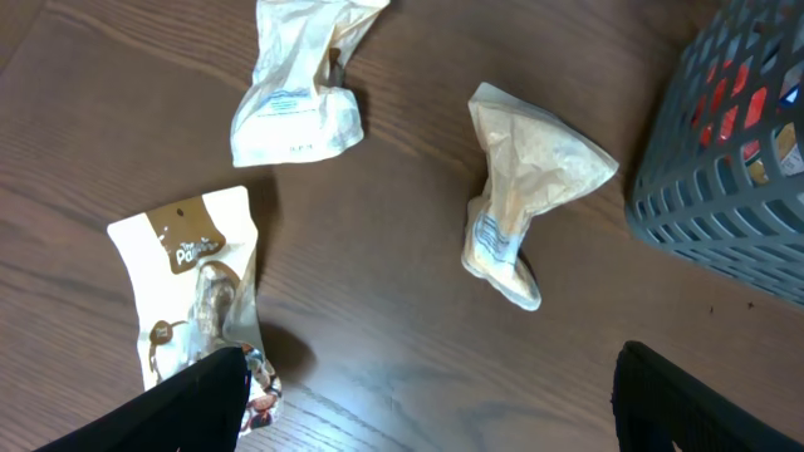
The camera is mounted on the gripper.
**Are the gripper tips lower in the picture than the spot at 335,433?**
No.

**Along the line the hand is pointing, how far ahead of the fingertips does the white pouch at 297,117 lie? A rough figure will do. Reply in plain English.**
It's 302 mm.

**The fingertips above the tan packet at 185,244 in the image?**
No.

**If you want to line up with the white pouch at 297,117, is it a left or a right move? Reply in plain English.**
Left.

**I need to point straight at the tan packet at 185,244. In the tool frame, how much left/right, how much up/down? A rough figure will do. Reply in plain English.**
The gripper should go 207 mm left and 111 mm down.

